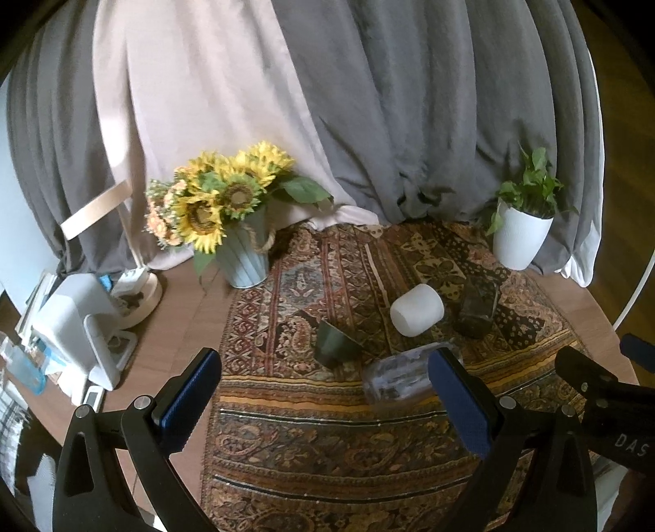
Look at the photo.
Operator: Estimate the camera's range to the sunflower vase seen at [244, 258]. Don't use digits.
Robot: Forty-five centimetres.
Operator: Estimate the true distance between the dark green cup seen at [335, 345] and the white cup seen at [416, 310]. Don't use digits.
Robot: Thirteen centimetres.
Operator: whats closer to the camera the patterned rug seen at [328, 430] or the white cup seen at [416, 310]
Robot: The patterned rug.
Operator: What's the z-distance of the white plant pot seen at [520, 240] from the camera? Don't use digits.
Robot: Forty centimetres.
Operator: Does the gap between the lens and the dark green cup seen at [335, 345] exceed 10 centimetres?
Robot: Yes.
